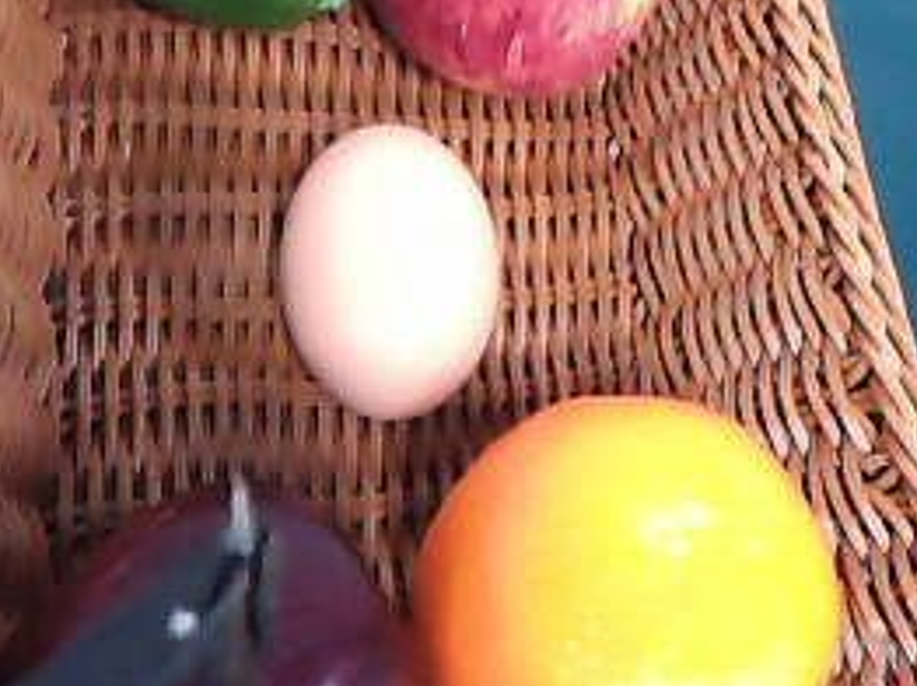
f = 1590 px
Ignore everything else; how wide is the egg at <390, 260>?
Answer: around 4.3 cm
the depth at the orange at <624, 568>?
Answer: around 27.3 cm
